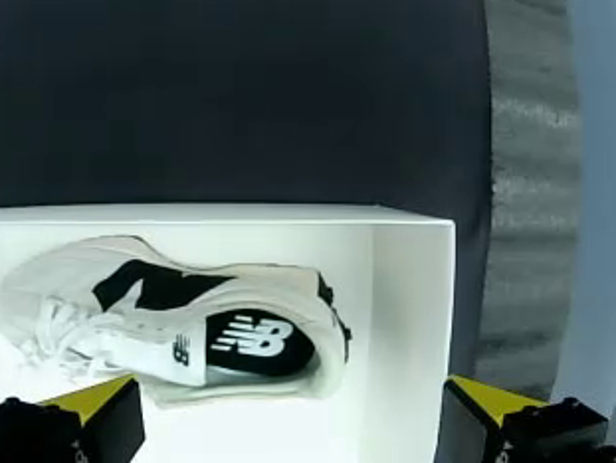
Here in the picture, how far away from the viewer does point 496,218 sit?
0.377 meters

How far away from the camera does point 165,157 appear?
32.9cm

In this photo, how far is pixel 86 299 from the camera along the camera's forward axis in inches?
10.45

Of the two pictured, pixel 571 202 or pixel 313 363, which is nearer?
pixel 313 363

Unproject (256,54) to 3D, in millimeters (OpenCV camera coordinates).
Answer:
(-43, -150, 330)

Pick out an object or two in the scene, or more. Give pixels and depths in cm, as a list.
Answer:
- shoe [169,323]: 25.5 cm

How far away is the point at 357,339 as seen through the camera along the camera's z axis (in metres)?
0.369

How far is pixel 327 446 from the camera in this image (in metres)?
0.376

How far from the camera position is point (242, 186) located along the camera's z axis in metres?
0.341

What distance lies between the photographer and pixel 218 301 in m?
0.267

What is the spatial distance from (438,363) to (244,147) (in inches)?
8.78

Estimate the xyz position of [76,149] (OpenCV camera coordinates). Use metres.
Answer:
(-0.199, -0.071, 0.317)

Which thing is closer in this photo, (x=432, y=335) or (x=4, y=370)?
(x=432, y=335)

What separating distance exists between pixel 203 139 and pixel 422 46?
215 millimetres

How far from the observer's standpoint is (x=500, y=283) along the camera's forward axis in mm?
388

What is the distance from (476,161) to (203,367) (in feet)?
0.968

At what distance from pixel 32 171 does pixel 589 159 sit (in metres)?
0.573
